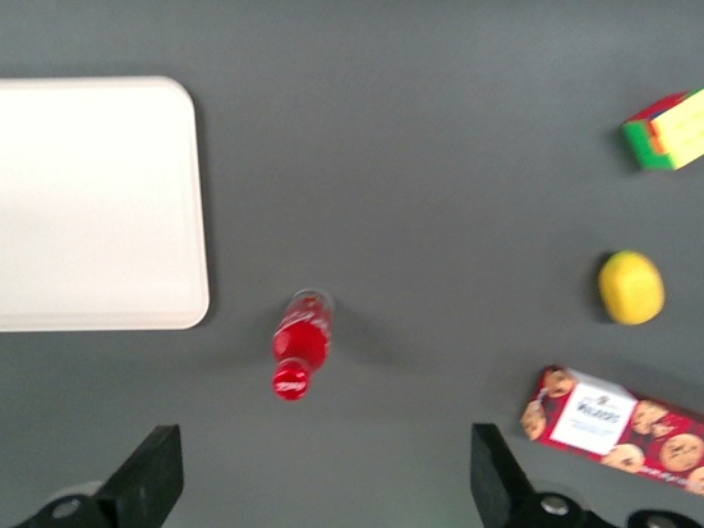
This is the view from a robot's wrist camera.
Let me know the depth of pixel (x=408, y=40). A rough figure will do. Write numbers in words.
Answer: twenty inches
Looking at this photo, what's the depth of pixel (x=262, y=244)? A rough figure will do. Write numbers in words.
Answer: twenty-one inches
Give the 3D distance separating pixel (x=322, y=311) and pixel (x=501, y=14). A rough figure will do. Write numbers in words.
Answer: fourteen inches
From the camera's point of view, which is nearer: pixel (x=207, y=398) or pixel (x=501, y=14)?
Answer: pixel (x=501, y=14)
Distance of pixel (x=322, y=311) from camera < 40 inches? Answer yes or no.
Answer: yes
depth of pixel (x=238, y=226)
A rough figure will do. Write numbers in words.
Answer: twenty-one inches
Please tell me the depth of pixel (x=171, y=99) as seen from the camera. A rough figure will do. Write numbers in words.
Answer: twenty inches
